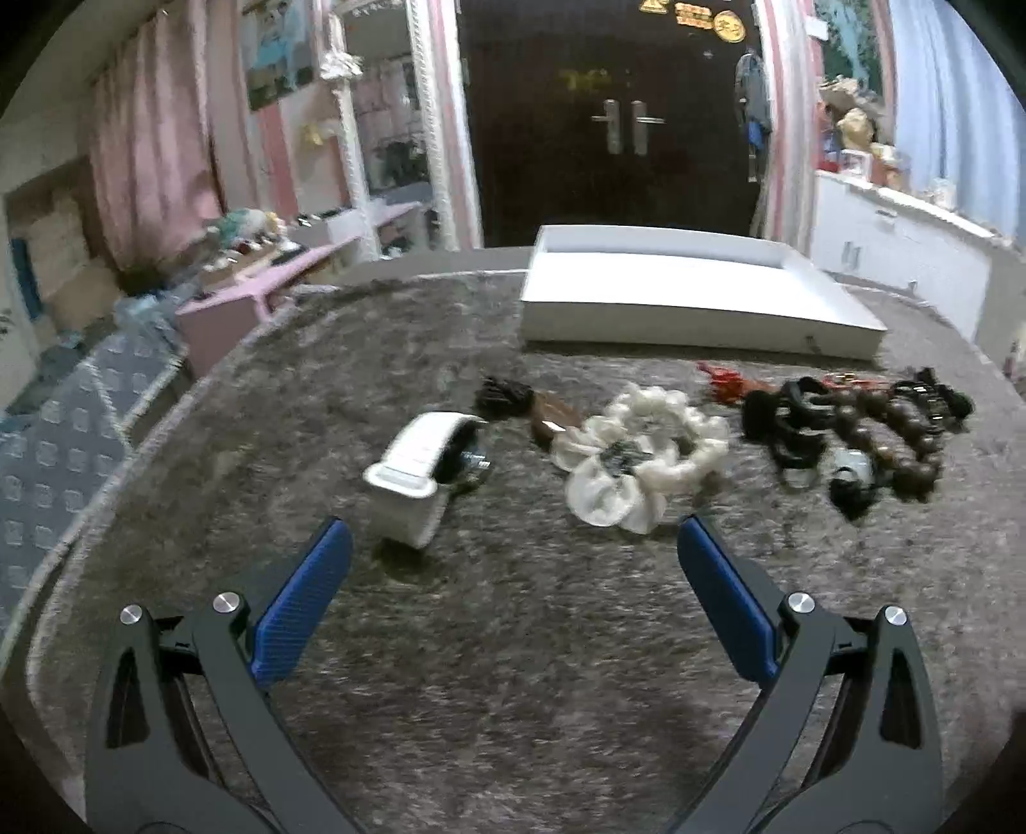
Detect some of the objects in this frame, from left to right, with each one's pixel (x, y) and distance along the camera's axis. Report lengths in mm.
- pink desk: [210, 326], 1023 mm
- white wristwatch: [412, 485], 151 mm
- black hair tie: [496, 398], 233 mm
- brown pendant: [551, 416], 218 mm
- white flower scrunchie: [648, 446], 188 mm
- black hair tie: [759, 407], 190 mm
- black hair tie: [785, 458], 174 mm
- black hair tie: [810, 402], 159 mm

